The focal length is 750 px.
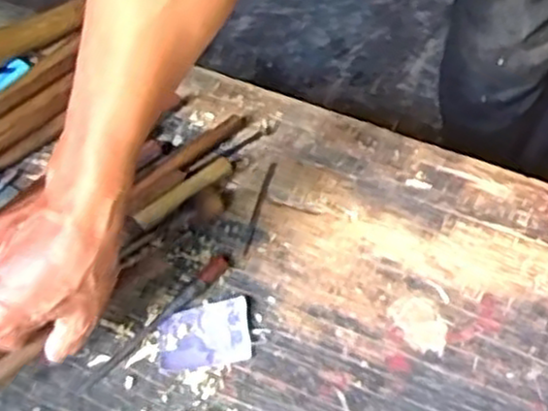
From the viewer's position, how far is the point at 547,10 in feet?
2.292

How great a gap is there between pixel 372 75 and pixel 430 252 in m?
0.918

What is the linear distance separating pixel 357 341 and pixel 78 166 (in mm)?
258

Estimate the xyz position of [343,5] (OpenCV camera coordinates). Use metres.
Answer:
(0.157, -0.450, 1.657)

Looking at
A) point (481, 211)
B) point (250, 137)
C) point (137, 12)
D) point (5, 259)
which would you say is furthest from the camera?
point (250, 137)

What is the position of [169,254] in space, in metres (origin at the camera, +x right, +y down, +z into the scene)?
(-0.089, 0.042, 0.675)

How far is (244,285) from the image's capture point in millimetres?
655

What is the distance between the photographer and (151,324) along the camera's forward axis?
2.102ft

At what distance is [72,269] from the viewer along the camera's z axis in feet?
1.717

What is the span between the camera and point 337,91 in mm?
1485

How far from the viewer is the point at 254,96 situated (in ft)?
2.616

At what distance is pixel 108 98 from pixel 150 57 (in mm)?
38

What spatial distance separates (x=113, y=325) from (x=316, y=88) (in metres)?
0.941

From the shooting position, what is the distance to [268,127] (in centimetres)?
76.6

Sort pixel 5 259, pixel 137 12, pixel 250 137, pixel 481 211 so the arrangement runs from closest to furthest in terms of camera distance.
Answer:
pixel 137 12 → pixel 5 259 → pixel 481 211 → pixel 250 137

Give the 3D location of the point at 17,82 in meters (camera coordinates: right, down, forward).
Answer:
(-0.261, -0.128, 0.818)

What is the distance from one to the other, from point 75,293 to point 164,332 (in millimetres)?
118

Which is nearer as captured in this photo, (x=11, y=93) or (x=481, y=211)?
(x=481, y=211)

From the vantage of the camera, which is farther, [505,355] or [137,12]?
[505,355]

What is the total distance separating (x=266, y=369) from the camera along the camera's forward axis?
0.608 metres

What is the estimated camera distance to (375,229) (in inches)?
26.61

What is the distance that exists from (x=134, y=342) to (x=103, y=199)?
0.556 ft
